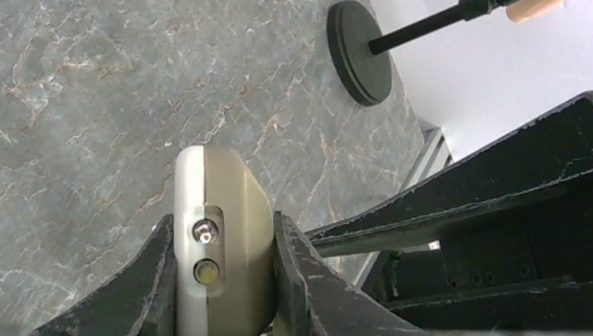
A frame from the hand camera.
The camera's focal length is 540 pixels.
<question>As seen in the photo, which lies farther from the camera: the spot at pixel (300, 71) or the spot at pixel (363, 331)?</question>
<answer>the spot at pixel (300, 71)</answer>
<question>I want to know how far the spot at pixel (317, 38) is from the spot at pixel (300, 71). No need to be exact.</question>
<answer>6 centimetres</answer>
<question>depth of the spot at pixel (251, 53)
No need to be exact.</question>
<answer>42 centimetres</answer>
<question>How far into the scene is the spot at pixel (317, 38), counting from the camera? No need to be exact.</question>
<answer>53 centimetres</answer>
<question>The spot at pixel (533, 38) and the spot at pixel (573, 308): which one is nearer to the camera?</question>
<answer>the spot at pixel (573, 308)</answer>
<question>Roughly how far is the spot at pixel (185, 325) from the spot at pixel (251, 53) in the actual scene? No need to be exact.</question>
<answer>34 centimetres</answer>
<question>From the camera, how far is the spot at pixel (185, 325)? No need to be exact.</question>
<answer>11 centimetres</answer>
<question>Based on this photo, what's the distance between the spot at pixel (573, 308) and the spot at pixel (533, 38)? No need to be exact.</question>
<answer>60 centimetres</answer>
